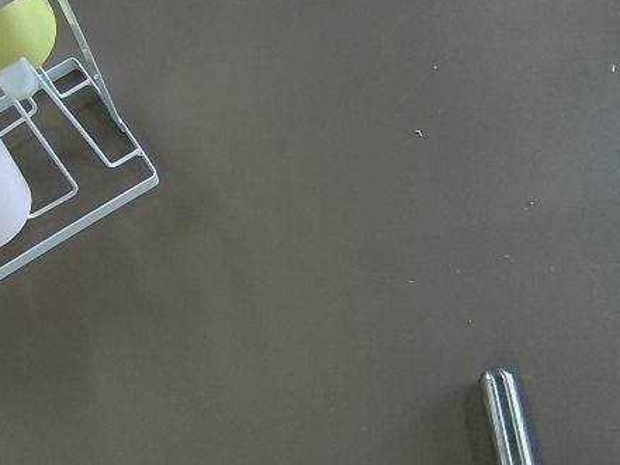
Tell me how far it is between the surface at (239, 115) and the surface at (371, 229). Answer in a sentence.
Between the surface at (239, 115) and the surface at (371, 229), the distance is 14.2 cm.

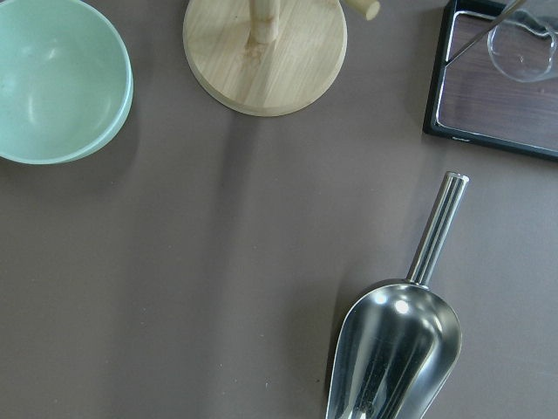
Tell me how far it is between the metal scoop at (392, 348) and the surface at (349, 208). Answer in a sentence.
Between the metal scoop at (392, 348) and the surface at (349, 208), the distance is 12.5 cm.

